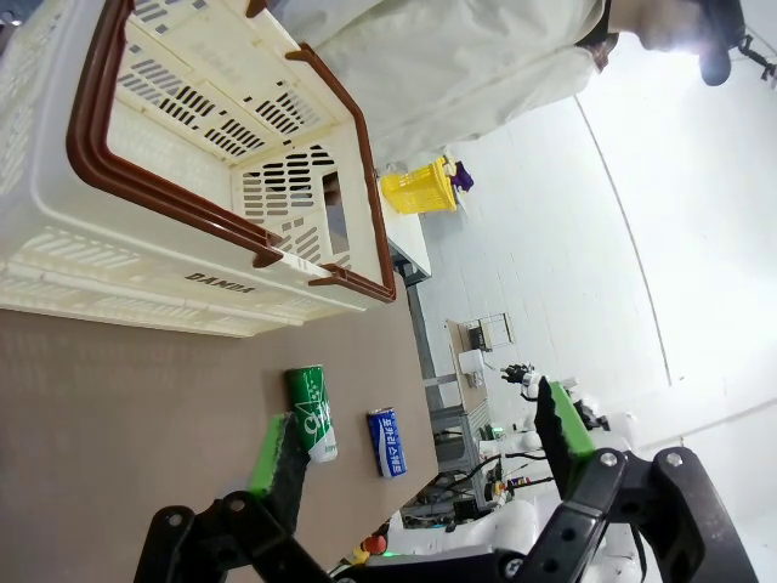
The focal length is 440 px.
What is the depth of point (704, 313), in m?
3.887
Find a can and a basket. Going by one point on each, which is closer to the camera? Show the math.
Can: at (306, 383), depth ≈ 58.1 cm
Basket: at (165, 163), depth ≈ 44.5 cm
Depths: 44.5 < 58.1
Closer to the camera: basket
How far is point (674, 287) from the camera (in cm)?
405.7
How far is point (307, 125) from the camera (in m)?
0.518
